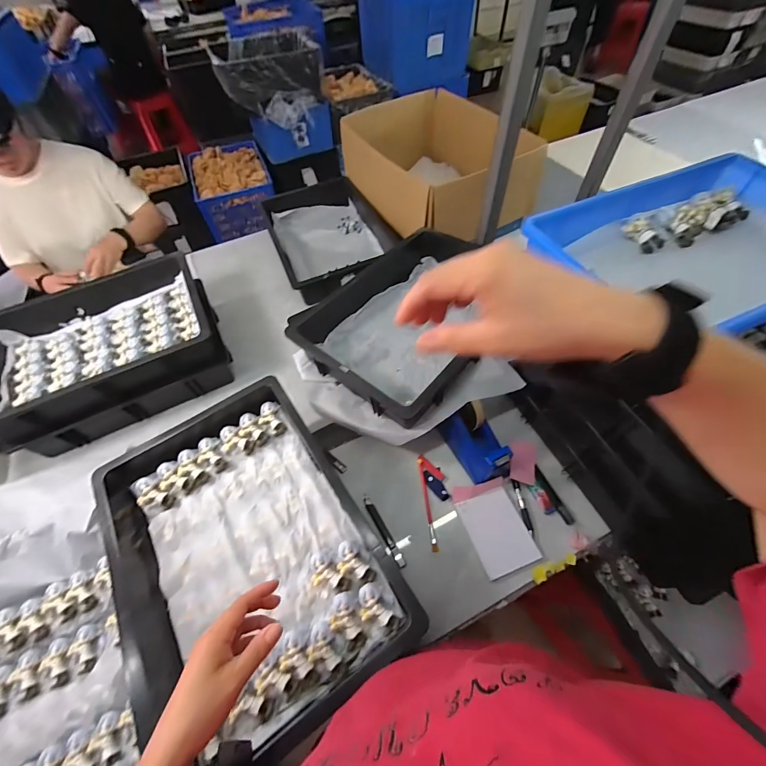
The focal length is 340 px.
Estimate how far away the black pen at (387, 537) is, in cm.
62.1
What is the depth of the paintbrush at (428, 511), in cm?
63.4
